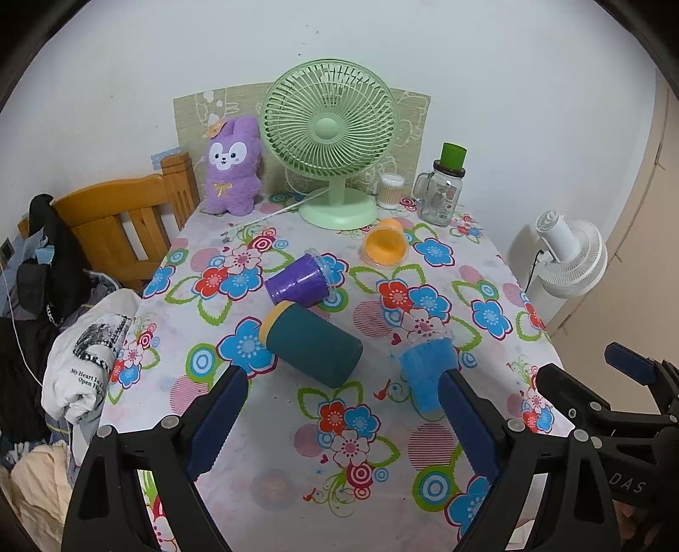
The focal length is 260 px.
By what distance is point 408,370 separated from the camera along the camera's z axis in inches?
10.76

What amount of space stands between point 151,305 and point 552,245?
0.993m

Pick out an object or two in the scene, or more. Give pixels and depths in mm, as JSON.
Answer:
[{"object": "green cup", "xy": [453, 155], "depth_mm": 446}, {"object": "orange cup", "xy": [384, 244], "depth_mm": 443}, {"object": "purple cup", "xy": [297, 283], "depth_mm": 330}, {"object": "green desk fan", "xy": [331, 140], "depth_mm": 344}, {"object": "floral tablecloth", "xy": [297, 480], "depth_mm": 217}, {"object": "blue cup", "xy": [425, 374], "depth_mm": 258}]

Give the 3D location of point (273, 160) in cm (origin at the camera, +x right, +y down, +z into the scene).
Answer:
(-16.5, -32.4, 55.1)

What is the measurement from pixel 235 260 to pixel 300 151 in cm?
21.9

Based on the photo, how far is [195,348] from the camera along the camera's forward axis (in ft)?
1.020

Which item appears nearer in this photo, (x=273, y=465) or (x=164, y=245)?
(x=273, y=465)

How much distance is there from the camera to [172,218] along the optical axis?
609mm

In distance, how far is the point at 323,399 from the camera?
0.284m

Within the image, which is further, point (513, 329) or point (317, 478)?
point (513, 329)

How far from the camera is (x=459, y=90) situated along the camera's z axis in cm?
43.0

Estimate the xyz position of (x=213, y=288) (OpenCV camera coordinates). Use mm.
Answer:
(-207, -13, 386)

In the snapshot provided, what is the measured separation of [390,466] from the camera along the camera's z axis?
233 millimetres

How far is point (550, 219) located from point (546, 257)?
126 mm

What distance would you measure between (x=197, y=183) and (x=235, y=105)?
8.99 inches

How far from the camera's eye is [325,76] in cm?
27.7

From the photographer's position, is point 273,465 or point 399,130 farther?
point 399,130

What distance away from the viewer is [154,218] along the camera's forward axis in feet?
1.855
